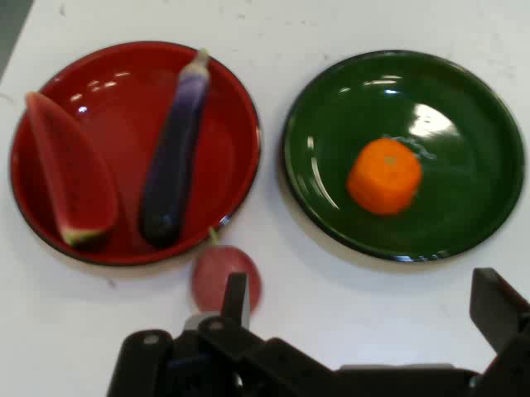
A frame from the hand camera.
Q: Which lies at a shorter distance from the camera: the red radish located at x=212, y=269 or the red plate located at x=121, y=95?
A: I'd say the red radish.
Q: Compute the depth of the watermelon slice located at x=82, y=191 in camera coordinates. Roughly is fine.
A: It's 0.44 m away.
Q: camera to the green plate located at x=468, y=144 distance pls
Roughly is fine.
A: I'd say 0.50 m.
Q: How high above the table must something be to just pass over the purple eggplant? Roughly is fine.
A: Its top is 0.04 m up.
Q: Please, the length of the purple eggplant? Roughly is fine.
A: That's around 0.19 m.
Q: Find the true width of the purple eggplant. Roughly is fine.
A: 0.03 m, roughly.
